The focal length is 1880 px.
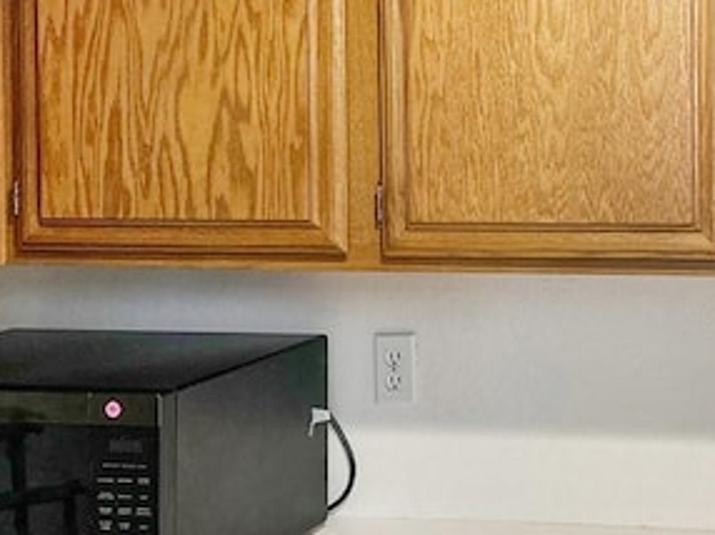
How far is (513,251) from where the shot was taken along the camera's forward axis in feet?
7.60

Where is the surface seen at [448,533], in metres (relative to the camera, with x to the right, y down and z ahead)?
(0.13, 0.37, 2.62)

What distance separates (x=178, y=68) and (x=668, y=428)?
84cm

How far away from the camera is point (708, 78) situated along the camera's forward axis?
2235 millimetres

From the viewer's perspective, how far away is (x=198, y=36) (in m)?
2.38

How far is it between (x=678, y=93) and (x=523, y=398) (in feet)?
1.94

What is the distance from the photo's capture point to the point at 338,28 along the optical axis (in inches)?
92.4

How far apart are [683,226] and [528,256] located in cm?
20

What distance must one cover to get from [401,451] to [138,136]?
24.4 inches

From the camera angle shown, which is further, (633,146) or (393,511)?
(393,511)

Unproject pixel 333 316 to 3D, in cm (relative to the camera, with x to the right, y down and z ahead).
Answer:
(-3, 7, 272)

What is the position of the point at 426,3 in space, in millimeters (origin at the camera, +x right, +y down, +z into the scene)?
(85, -325, 2316)

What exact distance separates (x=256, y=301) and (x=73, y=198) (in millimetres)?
387

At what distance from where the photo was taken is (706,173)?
2.24 metres

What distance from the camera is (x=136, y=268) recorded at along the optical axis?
276 cm

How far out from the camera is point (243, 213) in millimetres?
2393

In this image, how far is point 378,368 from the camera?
2709 mm

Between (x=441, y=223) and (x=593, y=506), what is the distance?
54cm

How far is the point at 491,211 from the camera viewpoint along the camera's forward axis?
2313 mm
